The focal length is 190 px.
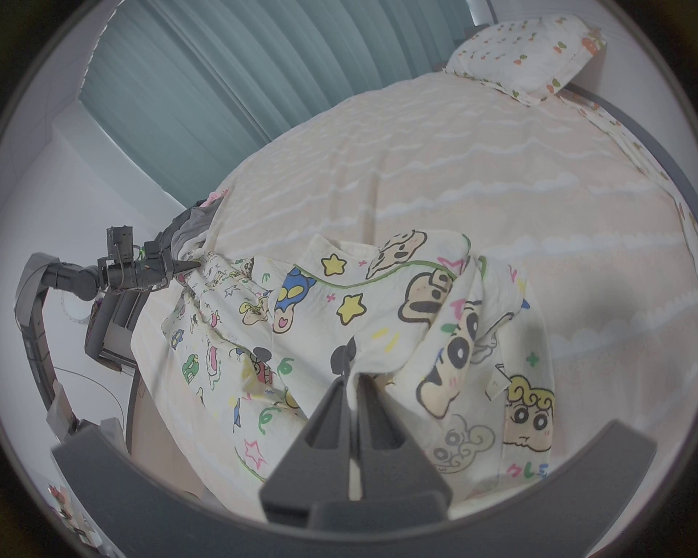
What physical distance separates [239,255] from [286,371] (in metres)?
0.279

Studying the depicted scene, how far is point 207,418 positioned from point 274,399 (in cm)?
14.9

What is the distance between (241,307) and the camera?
0.192m

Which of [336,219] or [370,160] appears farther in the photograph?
[370,160]

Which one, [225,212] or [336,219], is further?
[225,212]

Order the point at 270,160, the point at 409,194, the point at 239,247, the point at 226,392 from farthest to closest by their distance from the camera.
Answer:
the point at 270,160
the point at 239,247
the point at 409,194
the point at 226,392

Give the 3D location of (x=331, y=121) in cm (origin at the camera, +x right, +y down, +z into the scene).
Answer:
(-7.1, -63.3, 61.4)

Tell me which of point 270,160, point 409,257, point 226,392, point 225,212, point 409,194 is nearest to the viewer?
point 409,257

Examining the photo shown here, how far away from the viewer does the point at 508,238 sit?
0.123m

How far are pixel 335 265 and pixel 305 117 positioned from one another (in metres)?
1.567

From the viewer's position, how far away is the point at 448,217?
159 millimetres

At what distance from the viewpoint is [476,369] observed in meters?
0.093

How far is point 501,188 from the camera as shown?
145 millimetres

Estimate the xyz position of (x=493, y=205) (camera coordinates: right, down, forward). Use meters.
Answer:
(0.134, -0.069, 0.142)

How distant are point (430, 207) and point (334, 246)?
106mm

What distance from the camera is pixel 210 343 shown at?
198 mm

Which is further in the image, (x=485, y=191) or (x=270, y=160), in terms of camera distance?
(x=270, y=160)

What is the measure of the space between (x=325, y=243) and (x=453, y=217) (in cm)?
12.5

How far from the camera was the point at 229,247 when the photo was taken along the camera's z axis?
14.28 inches

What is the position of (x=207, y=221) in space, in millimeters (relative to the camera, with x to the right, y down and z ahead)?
(-478, -196, 526)

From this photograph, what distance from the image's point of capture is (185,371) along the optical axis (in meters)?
0.203

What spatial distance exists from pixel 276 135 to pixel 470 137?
1606 millimetres

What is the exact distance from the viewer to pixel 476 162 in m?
0.174
